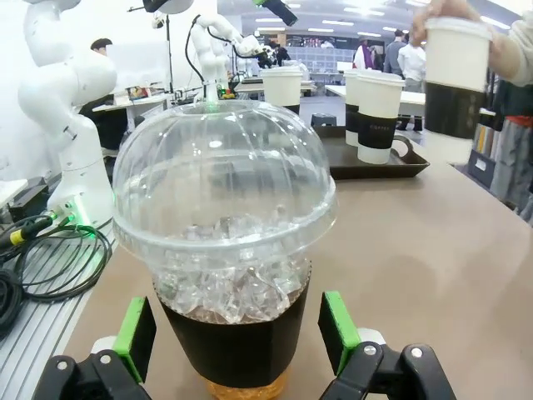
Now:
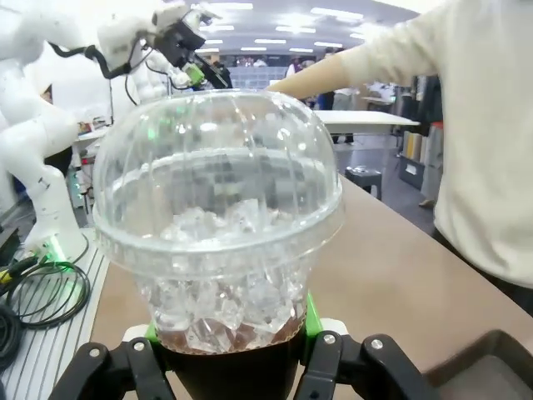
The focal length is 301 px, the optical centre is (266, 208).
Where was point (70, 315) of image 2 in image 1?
[81, 290]
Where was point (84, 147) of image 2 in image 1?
[139, 113]
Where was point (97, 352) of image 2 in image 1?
on the gripper
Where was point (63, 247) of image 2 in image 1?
[88, 210]
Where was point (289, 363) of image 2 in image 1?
on the gripper
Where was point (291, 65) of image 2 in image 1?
[360, 47]
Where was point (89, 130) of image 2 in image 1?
[145, 95]
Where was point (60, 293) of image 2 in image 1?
[76, 262]
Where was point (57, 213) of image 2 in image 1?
[84, 169]
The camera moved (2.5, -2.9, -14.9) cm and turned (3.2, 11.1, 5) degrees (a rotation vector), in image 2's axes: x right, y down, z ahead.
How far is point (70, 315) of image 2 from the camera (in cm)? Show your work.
Match in image 1: (81, 290)
Lens distortion: too large to triangulate
Depth by eye ≈ 52.1 cm
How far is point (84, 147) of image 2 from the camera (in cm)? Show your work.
Match in image 1: (139, 113)
Lens distortion: too large to triangulate
Depth by eye ≈ 202.5 cm
